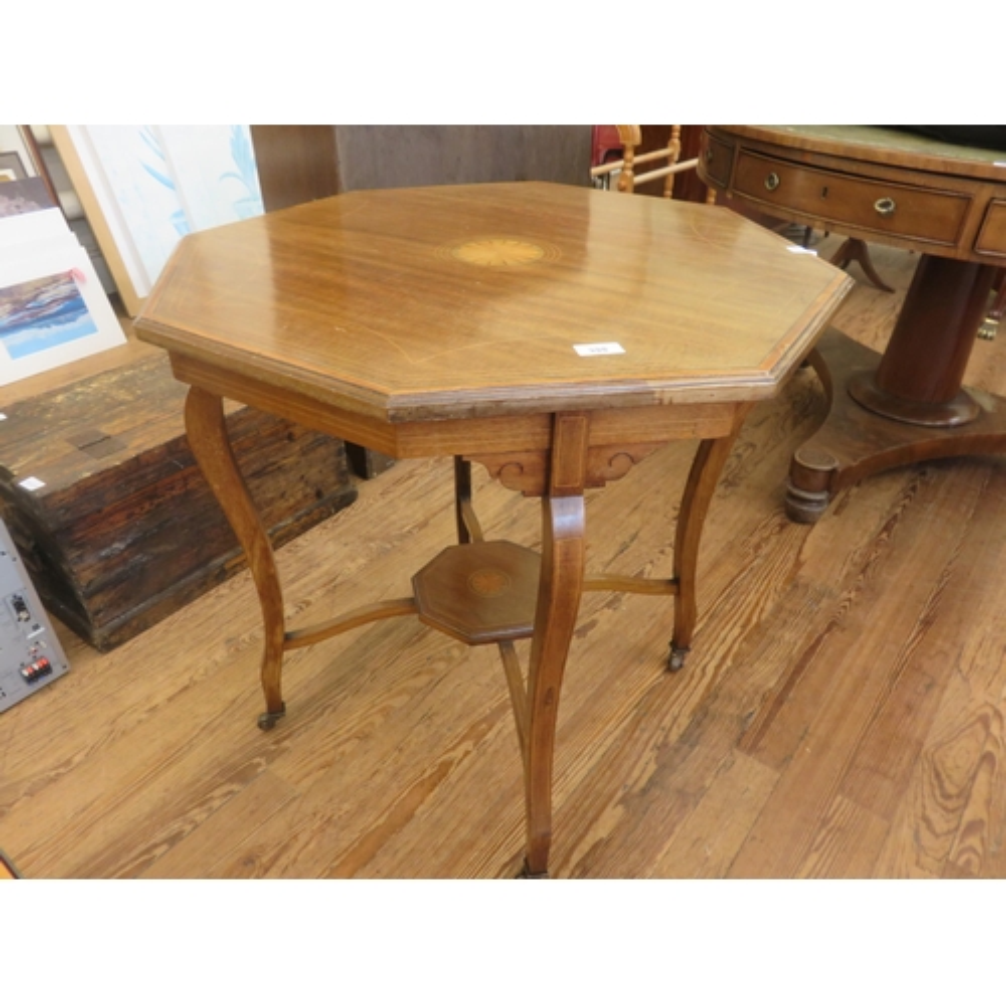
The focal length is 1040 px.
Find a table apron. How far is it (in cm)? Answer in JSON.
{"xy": [465, 427], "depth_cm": 104.2}
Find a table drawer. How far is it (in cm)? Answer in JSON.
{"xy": [854, 200], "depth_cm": 163.1}
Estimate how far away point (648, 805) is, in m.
1.476
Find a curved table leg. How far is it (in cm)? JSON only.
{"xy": [552, 624], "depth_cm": 115.7}
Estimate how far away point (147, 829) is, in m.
1.427
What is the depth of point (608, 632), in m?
1.770
